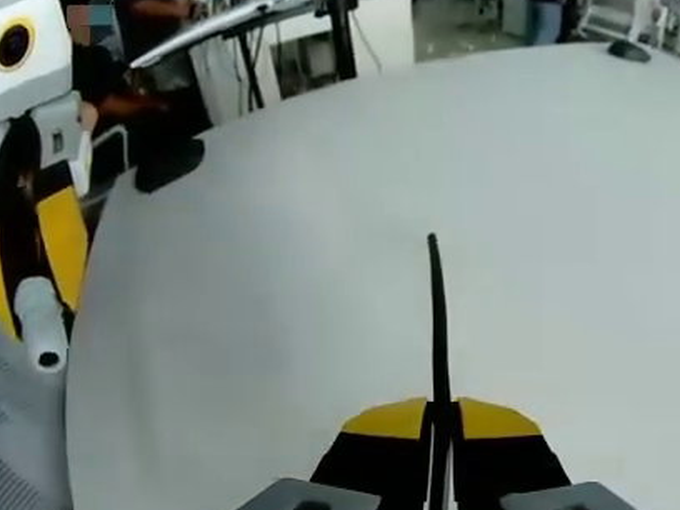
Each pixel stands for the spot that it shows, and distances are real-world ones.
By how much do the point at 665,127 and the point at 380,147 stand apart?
0.35 meters

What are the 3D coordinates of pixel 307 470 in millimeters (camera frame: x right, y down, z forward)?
(-21, 101, 145)

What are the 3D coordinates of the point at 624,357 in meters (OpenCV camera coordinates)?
(0.143, 0.058, 0.135)

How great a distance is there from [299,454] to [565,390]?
5.22 inches

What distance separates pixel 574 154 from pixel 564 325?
189 millimetres

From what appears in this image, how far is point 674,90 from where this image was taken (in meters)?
0.33

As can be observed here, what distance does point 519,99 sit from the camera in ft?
1.16

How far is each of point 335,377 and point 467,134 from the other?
259mm

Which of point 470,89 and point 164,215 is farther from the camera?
point 470,89

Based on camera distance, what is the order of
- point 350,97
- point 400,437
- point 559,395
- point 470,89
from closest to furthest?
point 400,437, point 559,395, point 470,89, point 350,97

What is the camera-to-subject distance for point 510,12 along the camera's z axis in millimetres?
2796

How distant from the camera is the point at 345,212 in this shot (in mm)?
268

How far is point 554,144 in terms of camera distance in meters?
0.28

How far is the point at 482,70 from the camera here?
441mm

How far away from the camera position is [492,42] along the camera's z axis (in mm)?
2842

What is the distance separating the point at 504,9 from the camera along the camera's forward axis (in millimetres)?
2855

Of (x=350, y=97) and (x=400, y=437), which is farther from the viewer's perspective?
(x=350, y=97)
